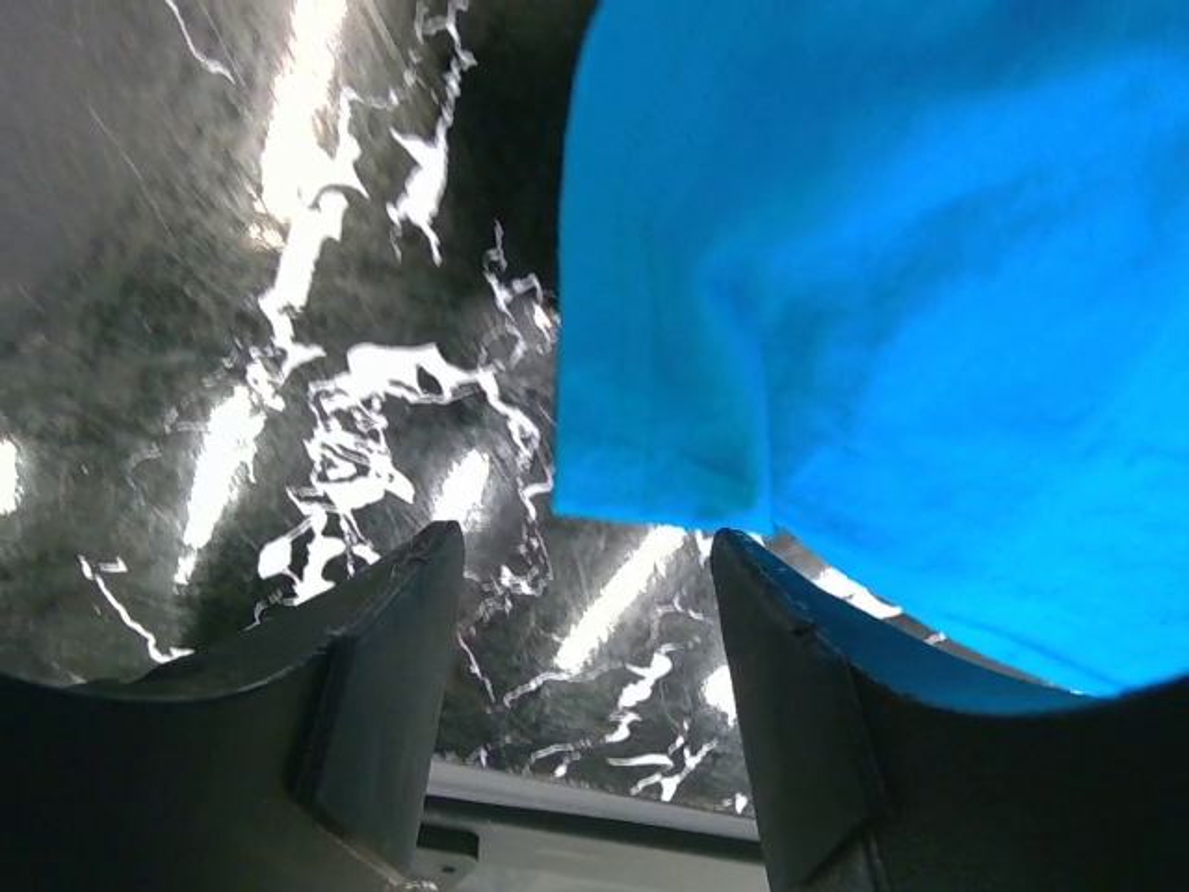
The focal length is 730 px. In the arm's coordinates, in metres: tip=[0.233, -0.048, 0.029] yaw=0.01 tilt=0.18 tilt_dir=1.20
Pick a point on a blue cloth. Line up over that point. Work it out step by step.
Blue cloth: at (877, 233)
Spot straight below the gripper: (584, 500)
Gap right in the image ≈ 0.051 m
Gap up in the image ≈ 0.060 m
Image right, in the arm's axes = (cos(yaw), sin(yaw)) = (cos(0.01), sin(0.01)) = (1.000, 0.010)
Image up, in the arm's axes = (-sin(yaw), cos(yaw)) = (-0.010, 1.000)
Move = gap right × image right + gap up × image up = 0.051 × (1.000, 0.010) + 0.060 × (-0.010, 1.000) = (0.050, 0.061) m
Goal = tip + move = (0.233, -0.048) + (0.050, 0.061) = (0.283, 0.013) m
Distance to move = √(0.050² + 0.061²) = 0.079 m
Lined up before the move (within 0.02 m)? 0.079 ≥ 0.02, so no
